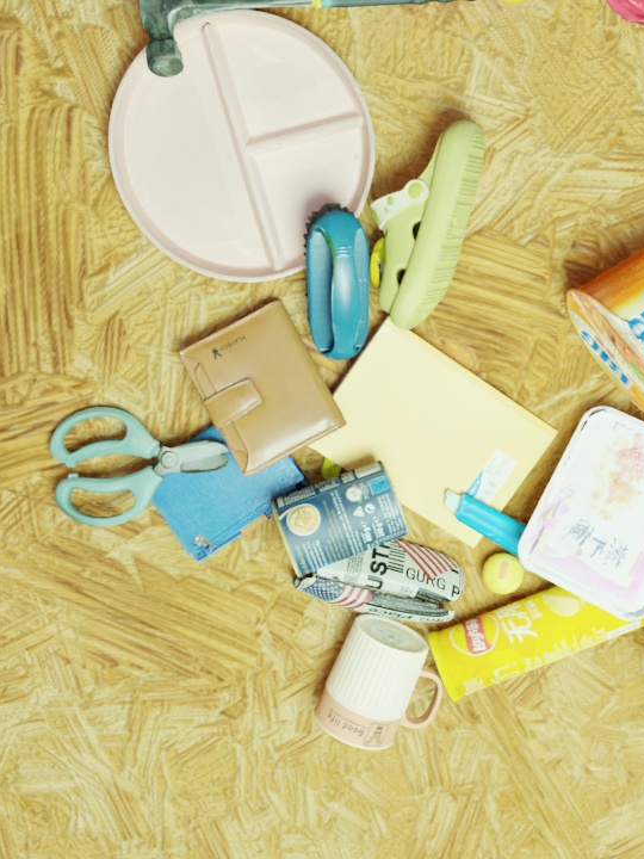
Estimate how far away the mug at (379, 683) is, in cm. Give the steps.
Edge pixels: (412, 628), (356, 748)
Actual span parallel to the image plane ≈ 13.0 cm
Span in pixels = √((412 − 356)² + (748 − 628)²) = 132 px
Focal length ≈ 1090 px
Distance from the camera = focal length × actual span / span in pixels = 1090 × 13.0 / 132 = 107.3 cm
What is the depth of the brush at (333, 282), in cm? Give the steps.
Edge pixels: (336, 204), (336, 360)
Actual span parallel to the image plane ≈ 13.7 cm
Span in pixels = 360 − 204 = 156 px
Distance from the camera = focal length × actual span / span in pixels = 1090 × 13.7 / 156 = 95.7 cm
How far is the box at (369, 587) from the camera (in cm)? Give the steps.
Edge pixels: (293, 583), (454, 612)
Actual span parallel to the image plane ≈ 15.8 cm
Span in pixels = √((454 − 293)² + (612 − 583)²) = 164 px
Distance from the camera = focal length × actual span / span in pixels = 1090 × 15.8 / 164 = 105.0 cm
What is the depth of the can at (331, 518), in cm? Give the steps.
Edge pixels: (283, 539), (396, 496)
Actual span parallel to the image plane ≈ 11.1 cm
Span in pixels = √((396 − 283)² + (539 − 496)²) = 121 px
Distance from the camera = focal length × actual span / span in pixels = 1090 × 11.1 / 121 = 100.0 cm
